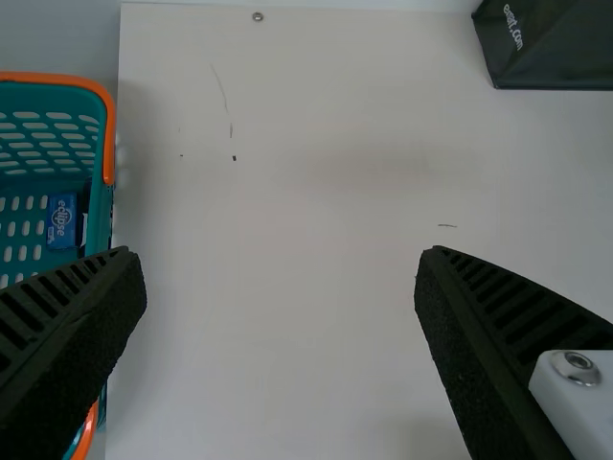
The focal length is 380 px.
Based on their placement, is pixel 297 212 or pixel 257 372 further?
pixel 297 212

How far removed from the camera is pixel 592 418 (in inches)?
2.16

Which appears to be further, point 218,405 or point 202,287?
point 202,287

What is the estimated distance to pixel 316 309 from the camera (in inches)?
15.09

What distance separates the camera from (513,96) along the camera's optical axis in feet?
1.640

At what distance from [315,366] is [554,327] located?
316 mm

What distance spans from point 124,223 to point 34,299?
326mm

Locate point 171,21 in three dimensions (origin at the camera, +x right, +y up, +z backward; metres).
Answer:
(-0.170, 0.256, -0.468)

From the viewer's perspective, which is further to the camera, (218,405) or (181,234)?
(181,234)

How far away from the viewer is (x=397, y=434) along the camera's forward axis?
14.01 inches

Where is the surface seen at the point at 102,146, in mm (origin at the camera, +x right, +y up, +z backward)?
(-186, 71, -338)

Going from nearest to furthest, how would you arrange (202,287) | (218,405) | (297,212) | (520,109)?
1. (218,405)
2. (202,287)
3. (297,212)
4. (520,109)

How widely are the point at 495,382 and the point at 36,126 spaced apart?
0.519 meters

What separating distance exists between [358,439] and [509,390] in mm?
333

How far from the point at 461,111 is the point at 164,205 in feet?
1.260

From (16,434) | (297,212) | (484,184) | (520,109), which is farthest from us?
(520,109)

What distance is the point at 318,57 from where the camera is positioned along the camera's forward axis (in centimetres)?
48.2

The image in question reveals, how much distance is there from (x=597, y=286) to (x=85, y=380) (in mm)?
524

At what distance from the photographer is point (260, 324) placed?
0.372m

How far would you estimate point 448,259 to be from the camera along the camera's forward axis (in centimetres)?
10.4

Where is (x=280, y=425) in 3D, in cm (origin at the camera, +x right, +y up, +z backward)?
(-2.5, -18.8, -34.6)

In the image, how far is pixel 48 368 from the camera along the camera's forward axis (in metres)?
0.069

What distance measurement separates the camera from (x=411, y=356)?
1.248ft
